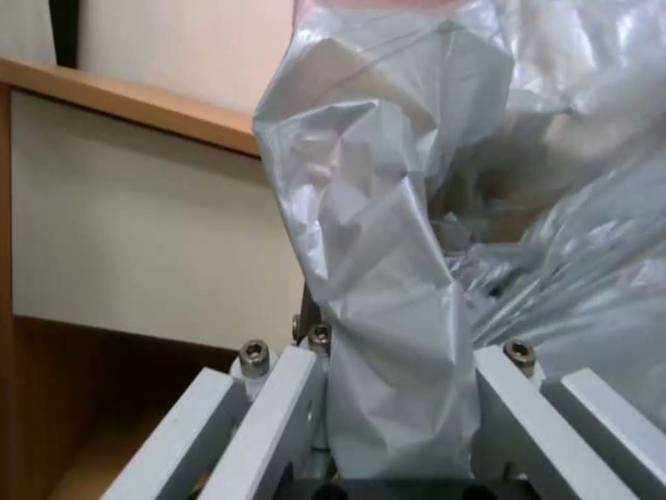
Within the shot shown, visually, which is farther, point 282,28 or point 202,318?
point 282,28

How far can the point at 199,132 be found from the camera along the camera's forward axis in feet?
0.90

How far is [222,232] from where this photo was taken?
312 mm

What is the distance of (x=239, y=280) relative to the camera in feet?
1.07

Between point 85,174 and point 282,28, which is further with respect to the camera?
point 282,28

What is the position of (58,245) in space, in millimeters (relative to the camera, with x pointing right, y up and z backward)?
(-240, 3, -294)

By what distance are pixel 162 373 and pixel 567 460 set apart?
68.4cm

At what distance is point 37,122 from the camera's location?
0.886 feet

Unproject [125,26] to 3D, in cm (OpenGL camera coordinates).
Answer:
(-33.3, 26.8, -54.0)

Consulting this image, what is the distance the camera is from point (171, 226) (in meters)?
0.30

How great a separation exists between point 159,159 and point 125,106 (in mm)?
39

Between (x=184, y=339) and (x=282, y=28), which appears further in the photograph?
(x=282, y=28)

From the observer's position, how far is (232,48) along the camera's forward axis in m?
0.57

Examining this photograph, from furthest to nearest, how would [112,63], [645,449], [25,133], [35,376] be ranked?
[112,63] > [35,376] > [25,133] > [645,449]

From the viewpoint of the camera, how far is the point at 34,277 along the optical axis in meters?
0.30

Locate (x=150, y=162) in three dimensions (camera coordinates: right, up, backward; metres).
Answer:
(-0.157, 0.055, -0.289)

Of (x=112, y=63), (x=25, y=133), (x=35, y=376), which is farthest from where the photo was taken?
(x=112, y=63)

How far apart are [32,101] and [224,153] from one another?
148 millimetres

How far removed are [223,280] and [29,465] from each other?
0.896 feet

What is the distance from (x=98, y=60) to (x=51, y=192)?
0.35m

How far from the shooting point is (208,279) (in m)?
0.32

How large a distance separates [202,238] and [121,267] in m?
0.07

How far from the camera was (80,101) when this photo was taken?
260 mm
